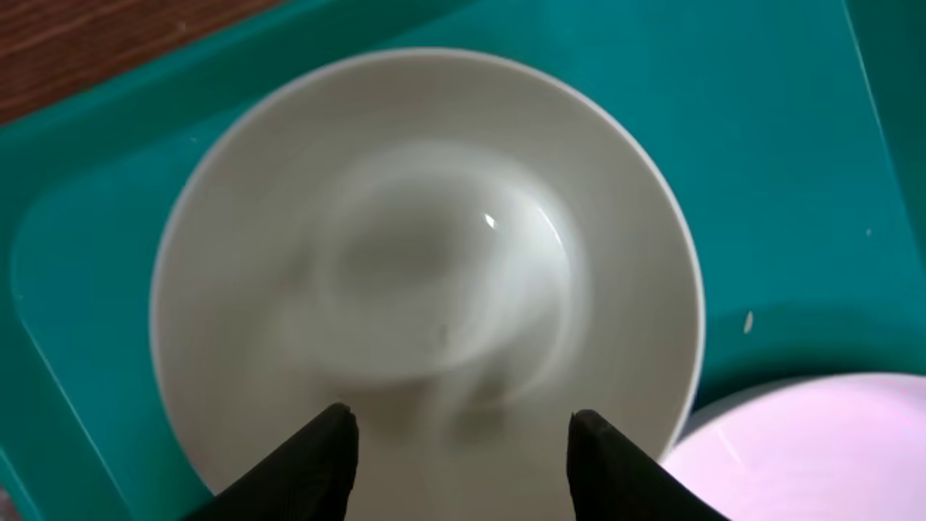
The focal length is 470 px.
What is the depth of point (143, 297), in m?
0.146
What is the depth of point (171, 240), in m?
0.096
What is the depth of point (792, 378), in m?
0.152
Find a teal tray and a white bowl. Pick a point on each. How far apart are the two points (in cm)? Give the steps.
Teal tray: at (728, 78), depth ≈ 14.4 cm
White bowl: at (426, 268), depth ≈ 14.5 cm
Gap in the image plane ≈ 11.1 cm
Depth gap = 14.5 - 14.4 = 0.1 cm
Straight-line distance = sqrt(gap in the image plane^2 + depth gap^2) = sqrt(11.1^2 + 0.1^2) = 11.1 cm
